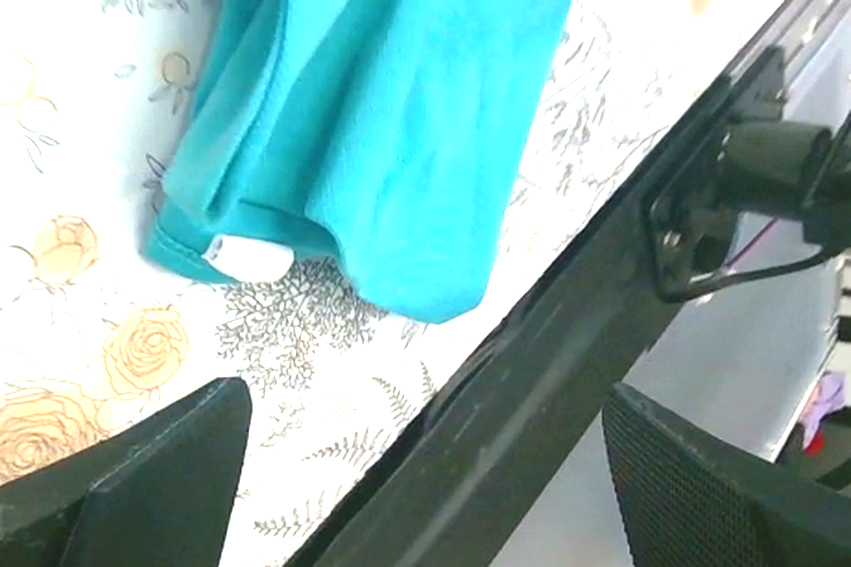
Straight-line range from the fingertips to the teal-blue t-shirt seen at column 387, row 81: 96 millimetres.
